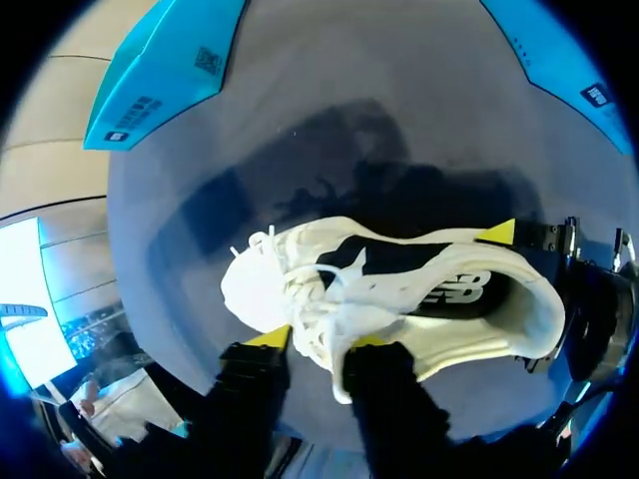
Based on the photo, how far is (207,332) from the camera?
0.304 metres

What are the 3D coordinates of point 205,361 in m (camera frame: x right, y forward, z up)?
(-0.226, 0.333, -0.236)

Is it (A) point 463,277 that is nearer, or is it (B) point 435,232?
(A) point 463,277

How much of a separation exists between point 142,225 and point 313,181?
380 millimetres

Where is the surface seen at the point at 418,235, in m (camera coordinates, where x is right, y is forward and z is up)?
(0.093, 0.178, 0.009)

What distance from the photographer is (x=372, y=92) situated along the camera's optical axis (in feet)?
0.533

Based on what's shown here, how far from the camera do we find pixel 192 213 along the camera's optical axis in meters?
0.262

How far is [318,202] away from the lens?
0.202m

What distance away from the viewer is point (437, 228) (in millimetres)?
171

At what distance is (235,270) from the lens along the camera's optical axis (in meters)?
0.182

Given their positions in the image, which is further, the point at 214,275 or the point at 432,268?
the point at 214,275

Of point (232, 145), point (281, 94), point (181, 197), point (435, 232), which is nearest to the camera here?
point (435, 232)

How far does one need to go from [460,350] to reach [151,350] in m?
0.780

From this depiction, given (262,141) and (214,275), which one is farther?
(214,275)

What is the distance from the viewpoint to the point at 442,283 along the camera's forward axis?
144 mm

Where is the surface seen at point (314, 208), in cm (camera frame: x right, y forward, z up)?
(-0.4, 20.5, 3.5)

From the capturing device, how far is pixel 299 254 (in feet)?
0.518

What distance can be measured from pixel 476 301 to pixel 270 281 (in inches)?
6.78

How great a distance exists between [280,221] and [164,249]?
251 mm

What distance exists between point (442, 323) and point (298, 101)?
255mm

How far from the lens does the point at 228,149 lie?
0.736ft

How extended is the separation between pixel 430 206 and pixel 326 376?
0.239 metres

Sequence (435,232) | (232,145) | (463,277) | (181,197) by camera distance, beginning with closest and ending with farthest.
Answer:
(463,277) < (435,232) < (232,145) < (181,197)
